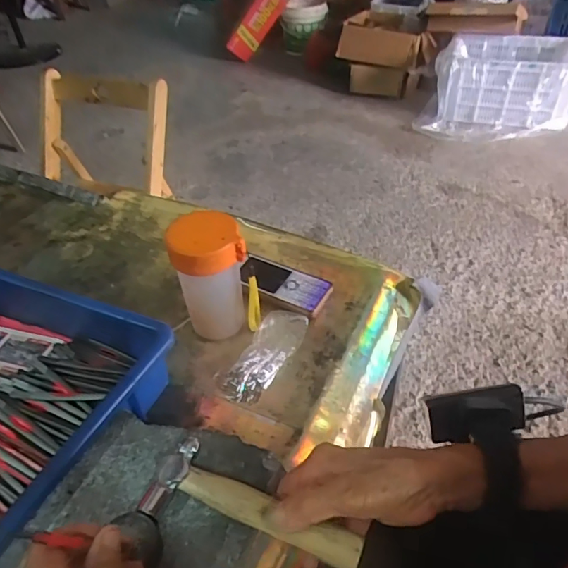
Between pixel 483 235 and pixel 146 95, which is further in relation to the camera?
pixel 483 235

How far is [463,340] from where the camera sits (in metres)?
1.198

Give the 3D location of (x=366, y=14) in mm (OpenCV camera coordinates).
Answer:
(369, -1210, 2180)

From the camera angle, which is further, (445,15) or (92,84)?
(445,15)

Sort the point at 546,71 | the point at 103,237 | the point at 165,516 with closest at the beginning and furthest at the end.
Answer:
the point at 165,516
the point at 103,237
the point at 546,71

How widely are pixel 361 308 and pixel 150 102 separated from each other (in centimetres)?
77.3

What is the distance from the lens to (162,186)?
120.2 cm

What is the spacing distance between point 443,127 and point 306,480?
1.905 m

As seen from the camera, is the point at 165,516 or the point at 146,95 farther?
the point at 146,95

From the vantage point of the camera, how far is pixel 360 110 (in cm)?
213.6

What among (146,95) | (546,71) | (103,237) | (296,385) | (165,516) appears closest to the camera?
(165,516)

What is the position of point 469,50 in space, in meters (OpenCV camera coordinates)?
(0.730, -0.918, 1.908)

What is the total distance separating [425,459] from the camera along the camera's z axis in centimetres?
30.7

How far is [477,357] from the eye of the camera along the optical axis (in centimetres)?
116.7

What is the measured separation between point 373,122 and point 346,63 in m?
0.373

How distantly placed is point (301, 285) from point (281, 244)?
0.090m

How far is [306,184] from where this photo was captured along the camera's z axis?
1.725m

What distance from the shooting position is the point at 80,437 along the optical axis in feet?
1.279

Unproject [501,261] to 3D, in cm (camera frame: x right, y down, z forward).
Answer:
(62.7, -6.4, 140.0)

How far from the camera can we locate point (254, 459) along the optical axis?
372mm

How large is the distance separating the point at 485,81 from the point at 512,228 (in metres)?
0.719

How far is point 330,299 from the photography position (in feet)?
1.855

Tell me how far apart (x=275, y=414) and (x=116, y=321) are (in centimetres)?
17.6
